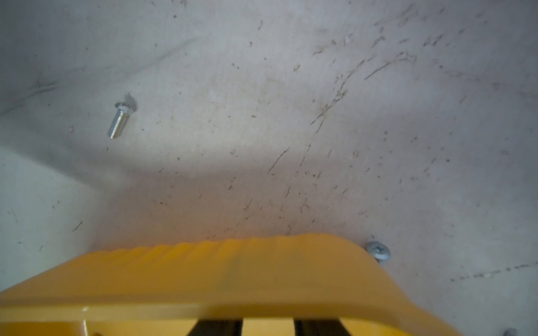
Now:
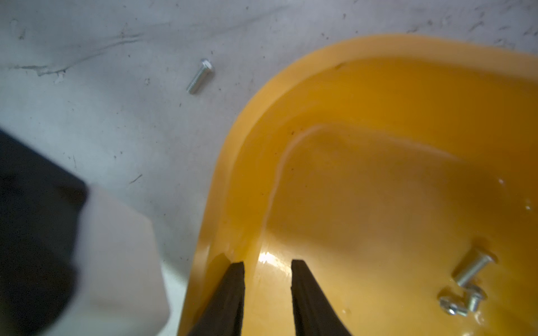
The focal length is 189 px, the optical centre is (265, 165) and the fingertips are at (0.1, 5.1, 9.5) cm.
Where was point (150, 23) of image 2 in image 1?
[63, 70]
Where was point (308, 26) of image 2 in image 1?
[218, 57]
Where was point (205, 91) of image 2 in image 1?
[129, 132]
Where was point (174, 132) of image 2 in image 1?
[106, 176]
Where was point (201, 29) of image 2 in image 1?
[114, 71]
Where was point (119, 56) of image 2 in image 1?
[39, 105]
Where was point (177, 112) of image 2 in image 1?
[105, 156]
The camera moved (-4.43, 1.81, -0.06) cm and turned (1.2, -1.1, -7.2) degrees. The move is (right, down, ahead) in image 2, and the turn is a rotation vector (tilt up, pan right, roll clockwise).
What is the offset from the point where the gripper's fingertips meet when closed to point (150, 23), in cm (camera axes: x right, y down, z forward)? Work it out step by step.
Match in image 1: (63, 70)
Lens distortion: small
Without the rotation = (63, 70) rotated by (-1.2, 1.1, 7.2) degrees = (86, 53)
Disparity in x = 86 - 150 = -64 px
Pixels from centre = 86 - 265 = -179 px
Depth = (focal length · move right - pixels from centre · move ahead) / disparity = (189 · (-4.43) - (-179) · (-0.06)) / (-64) = (-837.27 - 10.74) / (-64) = -848.01 / (-64) = 13.3 cm
Right of the camera ≈ -8.2 cm
Down from the camera ≈ -9.4 cm
Offset = (right, down, depth) - fingertips = (-8.2, -9.4, 13.3) - (0.1, 5.1, 9.5) = (-8.3, -14.5, 3.8) cm
Between the fingers? no
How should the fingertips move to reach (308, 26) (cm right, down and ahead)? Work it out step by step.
Match in image 1: (218, 57)
Lens distortion: small
Without the rotation = (218, 57) rotated by (-1.2, 1.1, 7.2) degrees = (236, 58)
Disparity in x = 236 - 308 = -72 px
Pixels from centre = 236 - 265 = -29 px
Depth = (focal length · move right - pixels from centre · move ahead) / disparity = (189 · (-4.43) - (-29) · (-0.06)) / (-72) = (-837.27 - 1.74) / (-72) = -839.01 / (-72) = 11.7 cm
Right of the camera ≈ 2.7 cm
Down from the camera ≈ -8.0 cm
Offset = (right, down, depth) - fingertips = (2.7, -8.0, 11.7) - (0.1, 5.1, 9.5) = (2.6, -13.1, 2.2) cm
Between the fingers? no
